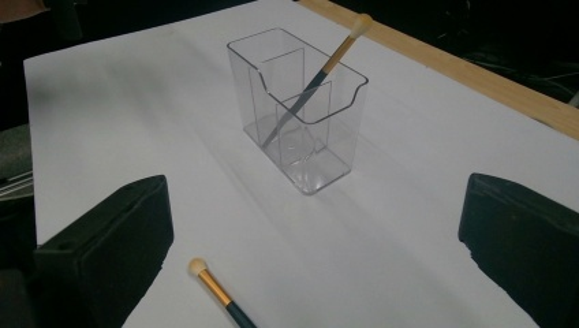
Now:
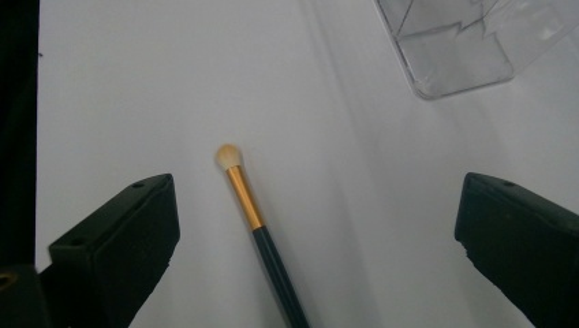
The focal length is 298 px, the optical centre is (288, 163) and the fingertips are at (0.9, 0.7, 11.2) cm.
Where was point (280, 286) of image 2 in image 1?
out of view
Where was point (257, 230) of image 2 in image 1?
[228, 305]
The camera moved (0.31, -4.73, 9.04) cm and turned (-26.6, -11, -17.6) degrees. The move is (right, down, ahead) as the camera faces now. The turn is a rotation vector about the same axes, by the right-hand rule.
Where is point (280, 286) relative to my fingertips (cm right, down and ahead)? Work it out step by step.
In image 1: out of view, so can't triangulate
Depth by eye ≈ 13.8 cm
Right of the camera = (x - centre x) * depth / focal length = (280 - 288) * 13.8 / 298 = -0.4 cm
Down from the camera = (y - centre y) * depth / focal length = (286 - 163) * 13.8 / 298 = 5.7 cm
Offset = (right, down, depth) - fingertips = (-0.4, 5.7, 13.8) - (0.9, 0.7, 11.2) = (-1.3, 5.0, 2.6) cm
Between the fingers? no
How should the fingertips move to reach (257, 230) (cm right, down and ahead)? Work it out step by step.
In image 1: (228, 305)
Lens distortion: small
Corrected for the turn = (228, 305) rotated by (26.6, 11, 17.6) degrees = (273, 144)
Shift in y = 144 - 230 = -86 px
Pixels from centre = 144 - 163 = -19 px
Depth = (focal length * move down - pixels from centre * move ahead) / shift = (298 * (-4.73) - (-19) * 9.04) / (-86) = (-1409.54 - (-171.76)) / (-86) = -1237.78 / (-86) = 14.4 cm
Right of the camera = (x - centre x) * depth / focal length = (257 - 288) * 14.4 / 298 = -1.5 cm
Down from the camera = (y - centre y) * depth / focal length = (230 - 163) * 14.4 / 298 = 3.2 cm
Offset = (right, down, depth) - fingertips = (-1.5, 3.2, 14.4) - (0.9, 0.7, 11.2) = (-2.4, 2.5, 3.2) cm
Between the fingers? no
